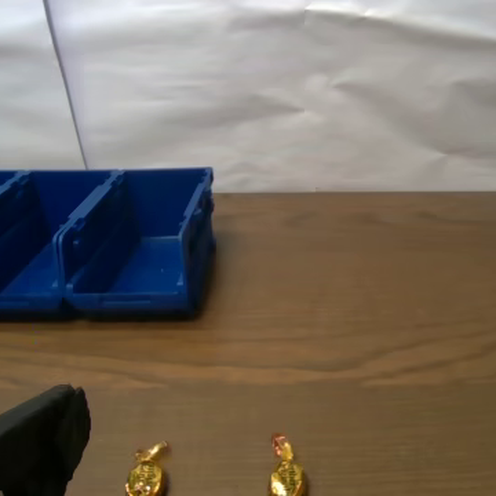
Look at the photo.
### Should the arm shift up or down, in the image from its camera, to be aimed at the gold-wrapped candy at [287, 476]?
down

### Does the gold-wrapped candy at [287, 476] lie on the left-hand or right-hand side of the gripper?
left

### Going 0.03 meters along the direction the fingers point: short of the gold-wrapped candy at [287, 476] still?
yes

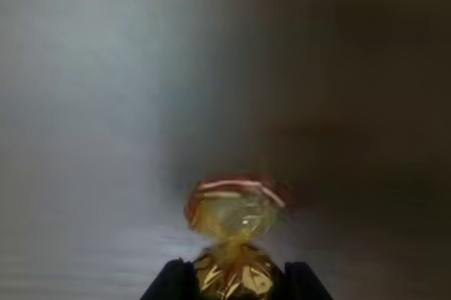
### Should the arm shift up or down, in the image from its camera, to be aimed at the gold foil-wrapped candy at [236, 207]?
up

